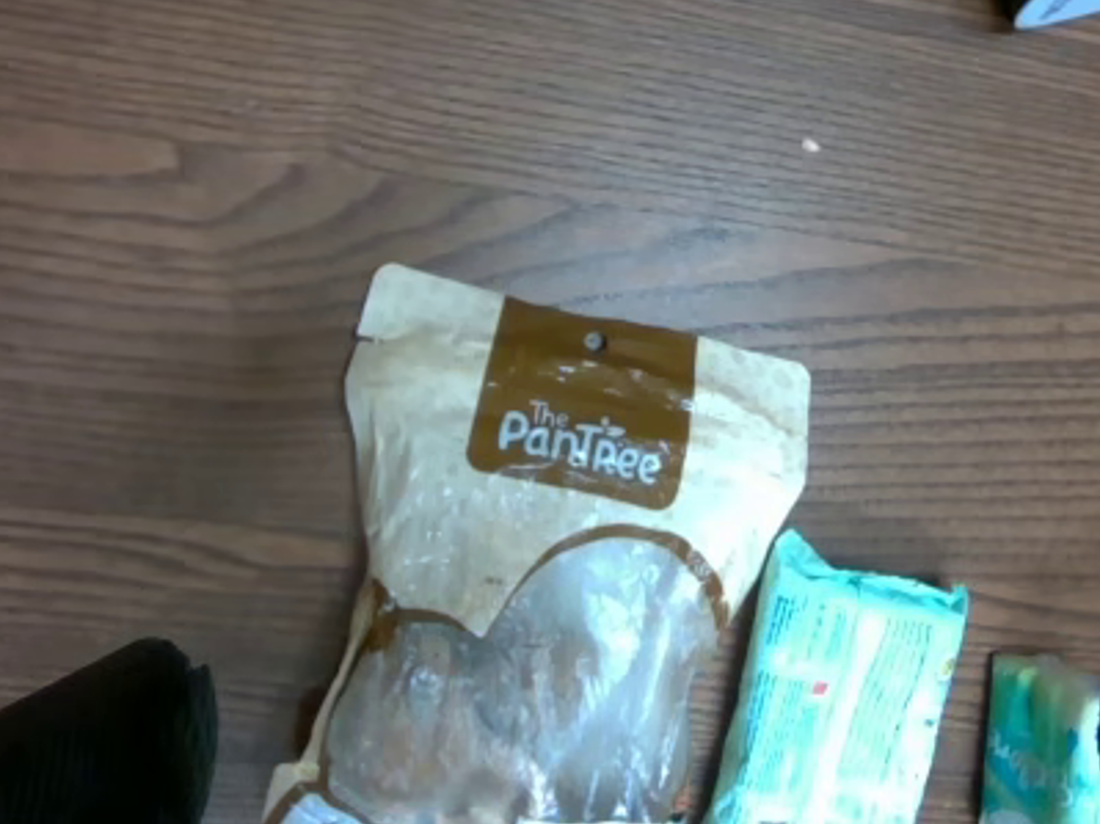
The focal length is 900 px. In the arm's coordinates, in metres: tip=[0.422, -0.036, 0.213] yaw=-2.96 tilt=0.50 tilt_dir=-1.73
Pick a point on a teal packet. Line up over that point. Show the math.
Teal packet: pixel (856, 643)
Where the gripper would land: (514, 493)
Error right in the image ≈ 0.116 m
Error up in the image ≈ -0.053 m
Image right, in the arm's axes = (cos(yaw), sin(yaw)) = (cos(-2.96), sin(-2.96)) = (-0.984, -0.181)
Image up, in the arm's axes = (-sin(yaw), cos(yaw)) = (0.181, -0.984)
Move = error right · image right + error up · image up = 0.116 · (-0.984, -0.181) + (-0.053) · (0.181, -0.984) = (-0.124, 0.031) m
Target = tip + move = (0.422, -0.036) + (-0.124, 0.031) = (0.298, -0.005) m
Distance to move = √((-0.124)² + 0.031²) = 0.128 m
Lined up before the move (within 0.02 m)? 0.128 ≥ 0.02, so no
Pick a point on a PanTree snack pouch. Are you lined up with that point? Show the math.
PanTree snack pouch: pixel (585, 445)
Where the gripper would land: (514, 493)
Error right in the image ≈ 0.023 m
Error up in the image ≈ 0.015 m
Image right, in the arm's axes = (cos(yaw), sin(yaw)) = (cos(-2.96), sin(-2.96)) = (-0.984, -0.181)
Image up, in the arm's axes = (-sin(yaw), cos(yaw)) = (0.181, -0.984)
Move = error right · image right + error up · image up = 0.023 · (-0.984, -0.181) + 0.015 · (0.181, -0.984) = (-0.020, -0.019) m
Target = tip + move = (0.422, -0.036) + (-0.020, -0.019) = (0.402, -0.055) m
Distance to move = √((-0.020)² + (-0.019)²) = 0.028 m
Lined up (within 0.02 m)? 0.028 ≥ 0.02, so no
